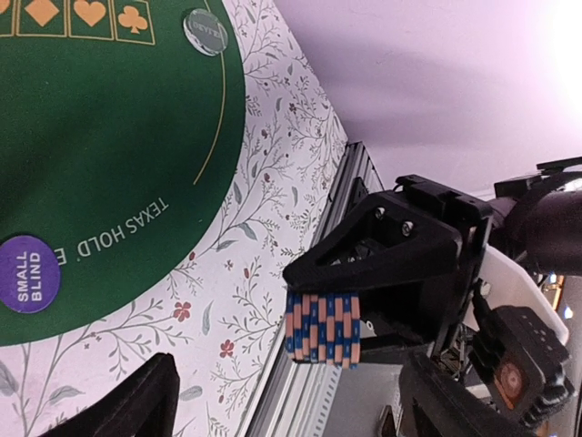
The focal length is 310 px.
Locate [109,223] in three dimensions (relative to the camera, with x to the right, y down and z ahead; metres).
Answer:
(-0.128, 0.006, 0.197)

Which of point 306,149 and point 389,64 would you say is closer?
point 306,149

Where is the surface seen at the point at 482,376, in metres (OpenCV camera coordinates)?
(0.091, 0.076, 0.112)

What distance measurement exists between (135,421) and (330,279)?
89 millimetres

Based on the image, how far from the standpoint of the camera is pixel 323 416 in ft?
1.224

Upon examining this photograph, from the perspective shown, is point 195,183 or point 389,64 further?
point 389,64

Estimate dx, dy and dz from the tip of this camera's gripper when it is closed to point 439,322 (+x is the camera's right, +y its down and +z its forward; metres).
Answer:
(0.079, 0.005, 0.050)

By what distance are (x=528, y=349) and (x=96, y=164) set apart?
0.269 m

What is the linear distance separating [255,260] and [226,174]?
95 mm

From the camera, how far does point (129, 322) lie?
0.197m

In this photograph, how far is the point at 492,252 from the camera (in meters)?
0.137

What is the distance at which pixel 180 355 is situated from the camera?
226 mm

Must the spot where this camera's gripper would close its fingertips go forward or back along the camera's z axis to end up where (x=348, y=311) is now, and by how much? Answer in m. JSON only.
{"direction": "forward", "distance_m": 0.026}

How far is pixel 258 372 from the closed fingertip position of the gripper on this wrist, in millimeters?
233

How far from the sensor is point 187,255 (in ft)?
0.831

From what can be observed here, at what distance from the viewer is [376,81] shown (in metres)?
0.563

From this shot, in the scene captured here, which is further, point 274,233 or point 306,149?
point 306,149

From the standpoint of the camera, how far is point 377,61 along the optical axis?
20.95 inches

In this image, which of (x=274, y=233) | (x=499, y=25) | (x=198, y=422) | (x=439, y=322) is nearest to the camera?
(x=439, y=322)

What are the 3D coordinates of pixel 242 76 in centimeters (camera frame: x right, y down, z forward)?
(-5.7, -17.0, 35.3)

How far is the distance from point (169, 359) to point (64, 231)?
137 mm

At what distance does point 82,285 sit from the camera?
171mm

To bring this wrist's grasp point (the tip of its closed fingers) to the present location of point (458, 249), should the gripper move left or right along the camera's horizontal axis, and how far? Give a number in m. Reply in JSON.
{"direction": "right", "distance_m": 0.074}

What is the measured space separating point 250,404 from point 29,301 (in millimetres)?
230

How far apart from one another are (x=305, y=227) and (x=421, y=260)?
296mm

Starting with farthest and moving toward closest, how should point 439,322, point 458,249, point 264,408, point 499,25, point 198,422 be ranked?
point 499,25 > point 264,408 > point 198,422 > point 439,322 > point 458,249

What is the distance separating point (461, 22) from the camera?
42.3 centimetres
